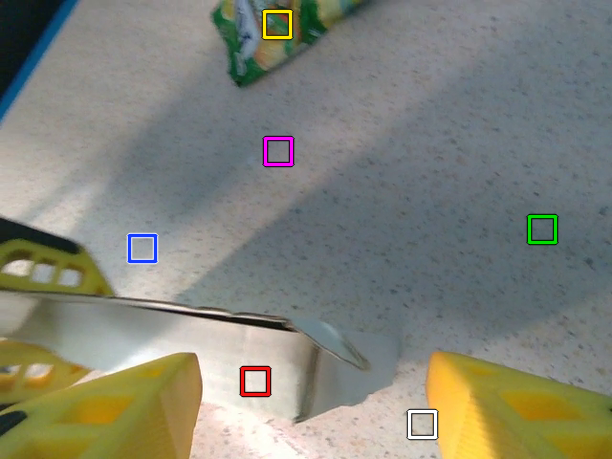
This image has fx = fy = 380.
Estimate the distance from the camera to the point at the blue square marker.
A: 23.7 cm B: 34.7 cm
B

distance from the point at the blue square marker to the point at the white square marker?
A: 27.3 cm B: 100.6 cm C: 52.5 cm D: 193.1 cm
A

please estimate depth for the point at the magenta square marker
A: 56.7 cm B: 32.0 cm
B

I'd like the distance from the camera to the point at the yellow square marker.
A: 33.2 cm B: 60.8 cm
A

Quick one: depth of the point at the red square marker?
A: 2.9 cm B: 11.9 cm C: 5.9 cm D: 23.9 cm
B

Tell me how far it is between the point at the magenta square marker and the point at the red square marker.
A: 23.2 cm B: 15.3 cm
A

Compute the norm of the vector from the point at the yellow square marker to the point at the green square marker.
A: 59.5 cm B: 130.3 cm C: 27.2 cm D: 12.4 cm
C

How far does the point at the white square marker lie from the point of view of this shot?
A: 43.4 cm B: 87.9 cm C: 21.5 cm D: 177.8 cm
C

